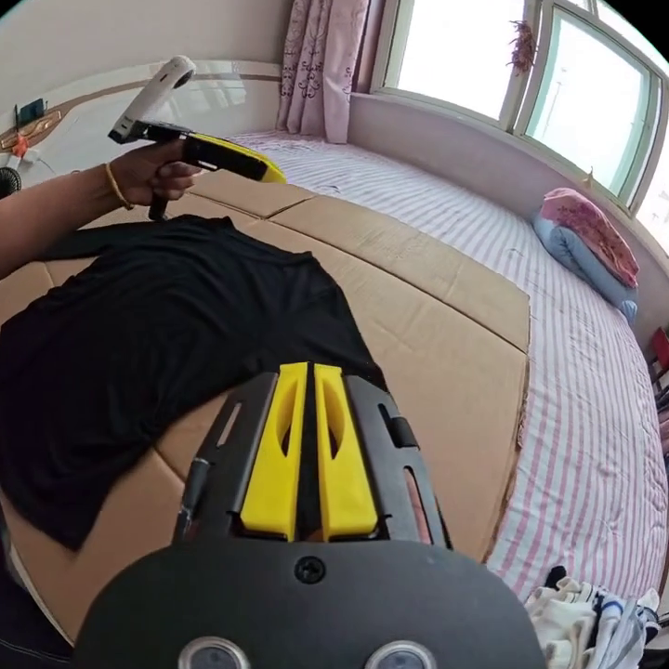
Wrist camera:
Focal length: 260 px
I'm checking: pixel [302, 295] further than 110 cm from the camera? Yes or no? no
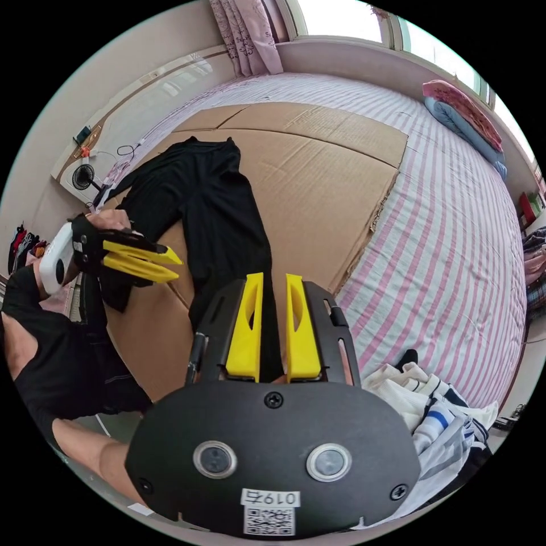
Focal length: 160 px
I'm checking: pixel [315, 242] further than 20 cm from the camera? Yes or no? yes
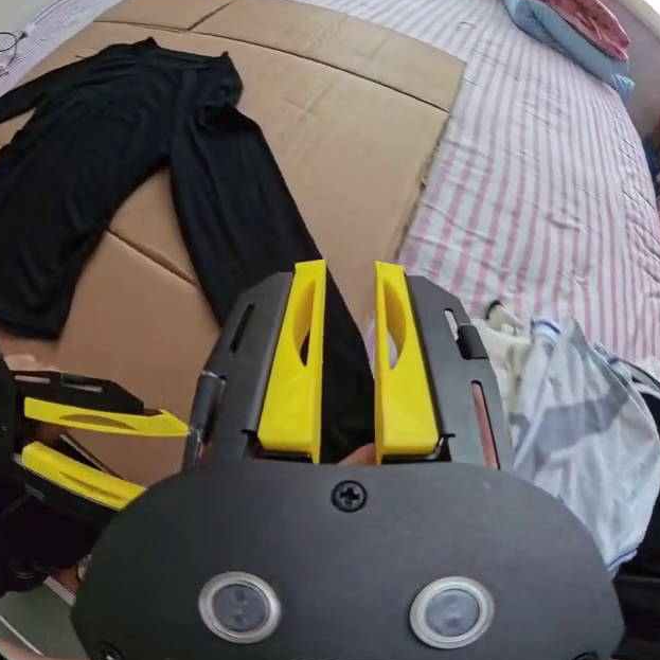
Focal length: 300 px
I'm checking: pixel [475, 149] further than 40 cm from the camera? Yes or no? yes
